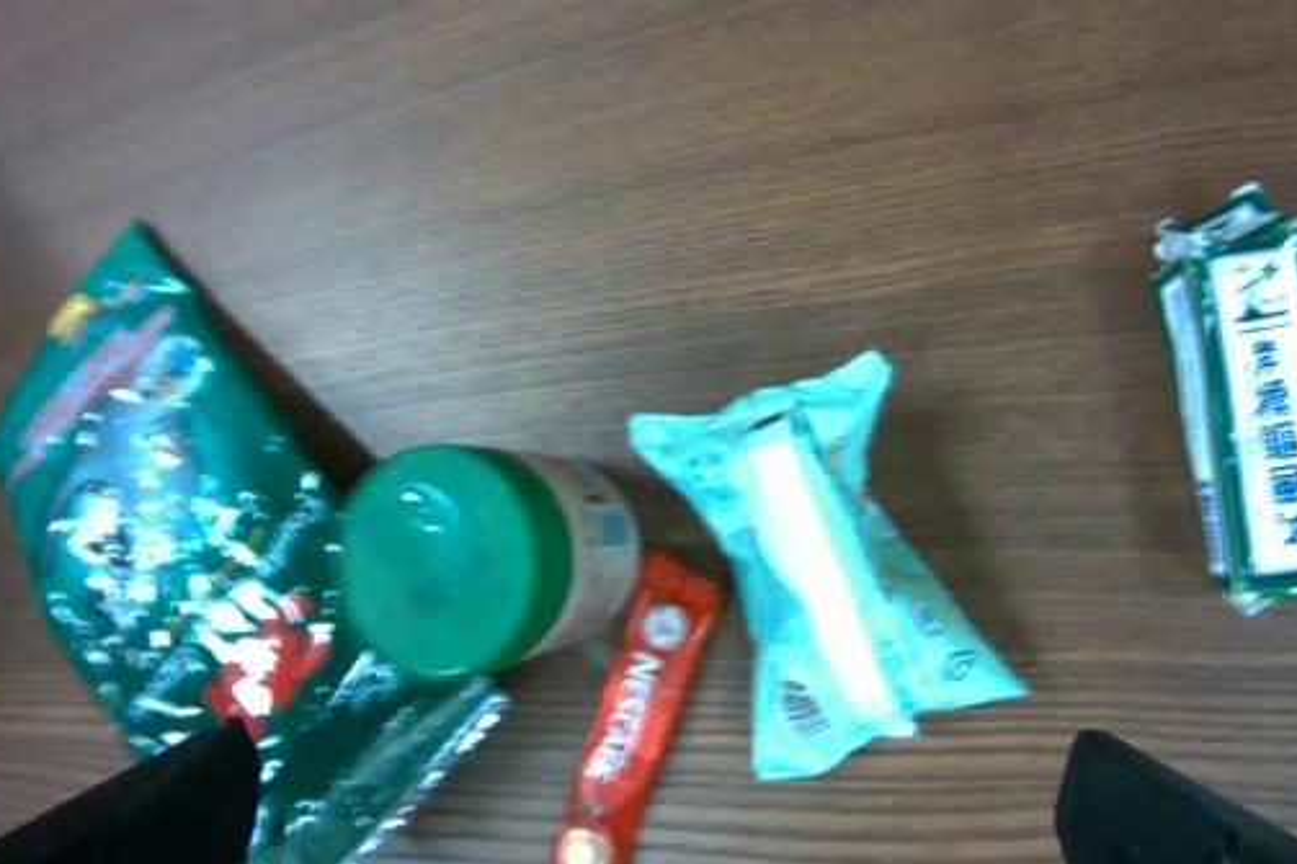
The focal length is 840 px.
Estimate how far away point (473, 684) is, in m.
0.270
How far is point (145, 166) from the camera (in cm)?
39.5
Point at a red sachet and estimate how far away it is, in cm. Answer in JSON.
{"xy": [674, 604], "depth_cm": 28.2}
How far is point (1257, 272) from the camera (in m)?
0.213
